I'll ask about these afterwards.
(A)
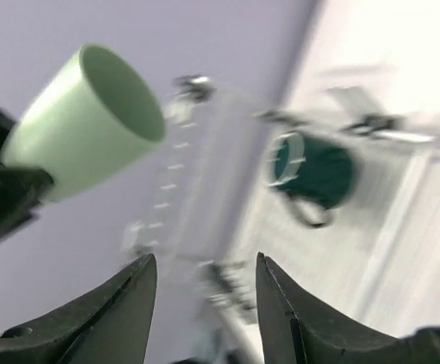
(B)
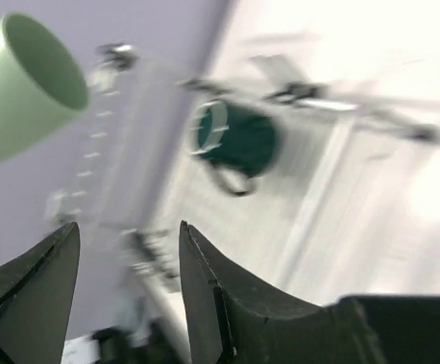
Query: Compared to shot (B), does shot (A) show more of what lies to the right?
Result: No.
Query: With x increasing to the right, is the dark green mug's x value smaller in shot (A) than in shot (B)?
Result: No.
